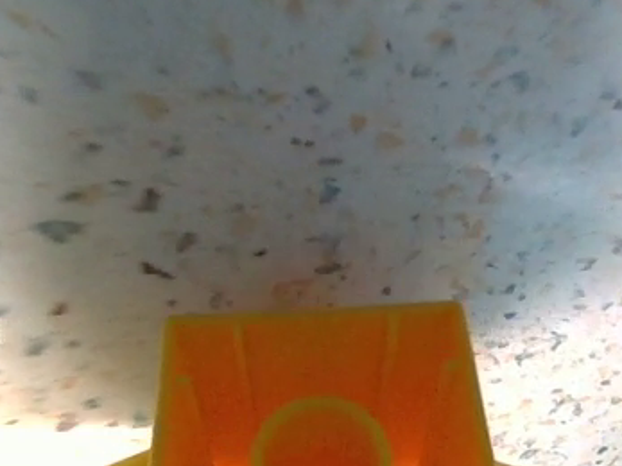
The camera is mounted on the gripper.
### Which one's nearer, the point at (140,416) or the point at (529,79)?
point at (529,79)

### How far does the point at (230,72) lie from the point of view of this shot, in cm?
6.6

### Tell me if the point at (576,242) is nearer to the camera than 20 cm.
Yes.

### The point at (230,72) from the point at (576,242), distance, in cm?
5.4

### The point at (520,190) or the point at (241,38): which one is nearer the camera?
point at (241,38)

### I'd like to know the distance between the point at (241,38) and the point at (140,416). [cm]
5.7

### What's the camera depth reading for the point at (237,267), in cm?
8.3

